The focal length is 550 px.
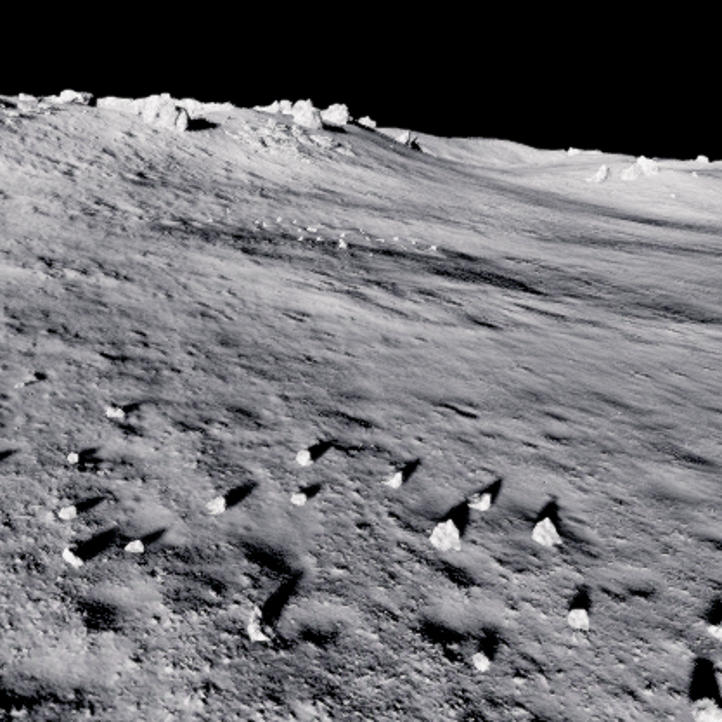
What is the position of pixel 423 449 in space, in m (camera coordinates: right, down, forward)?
(1.09, 1.58, 9.60)

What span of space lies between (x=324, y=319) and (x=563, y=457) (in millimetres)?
8410

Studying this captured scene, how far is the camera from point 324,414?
1047cm

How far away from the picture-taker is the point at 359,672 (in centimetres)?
514

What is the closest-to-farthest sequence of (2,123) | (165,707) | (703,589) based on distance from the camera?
(165,707)
(703,589)
(2,123)

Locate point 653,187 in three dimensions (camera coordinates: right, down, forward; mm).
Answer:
(40784, -23523, 81907)

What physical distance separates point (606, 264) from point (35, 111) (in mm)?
44924

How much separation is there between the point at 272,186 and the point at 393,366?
33723 mm

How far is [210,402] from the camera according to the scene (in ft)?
34.2

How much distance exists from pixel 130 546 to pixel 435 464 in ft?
16.0

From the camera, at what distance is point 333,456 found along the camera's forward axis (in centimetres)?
906

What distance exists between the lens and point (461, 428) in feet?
34.5

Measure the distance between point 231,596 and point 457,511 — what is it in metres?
3.54

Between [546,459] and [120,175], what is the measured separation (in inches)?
1453

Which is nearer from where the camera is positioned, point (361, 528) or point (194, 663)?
point (194, 663)

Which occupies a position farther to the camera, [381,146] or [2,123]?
[381,146]

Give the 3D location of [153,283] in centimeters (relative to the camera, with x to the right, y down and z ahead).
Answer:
(-654, -235, 1774)

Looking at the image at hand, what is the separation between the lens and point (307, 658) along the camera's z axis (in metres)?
5.23

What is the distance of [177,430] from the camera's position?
9319 mm

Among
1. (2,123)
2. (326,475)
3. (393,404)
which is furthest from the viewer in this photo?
(2,123)

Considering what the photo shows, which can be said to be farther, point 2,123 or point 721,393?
point 2,123

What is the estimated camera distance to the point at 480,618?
5.98 metres

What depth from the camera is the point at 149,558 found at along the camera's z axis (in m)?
6.35
